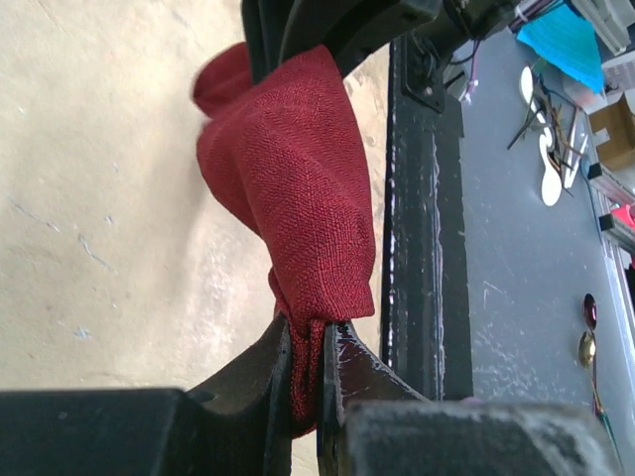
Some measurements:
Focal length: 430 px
Question: Range to pixel (588, 193)? Give it in m. Roughly is fine.
Answer: Roughly 0.76m.

Question: Estimate the distance between the camera and pixel (241, 77). Give it in m. Roughly is fine.
Answer: It's about 0.26m away.

Question: Ranking pixel (287, 361) and pixel (451, 214) by distance from the camera, which comes out farther?
Answer: Pixel (451, 214), it's more distant.

Question: Distance of pixel (378, 86) from the lens? Give it in m. Roughly is fine.
Answer: About 0.49m.

Question: Need to know the nearer one: pixel (416, 384) or pixel (45, 52).
Answer: Pixel (45, 52) is nearer.

Question: Compute the norm of the vector from pixel (287, 361) to pixel (378, 86). Give it in m. Roughly is fine.
Answer: About 0.45m apart.

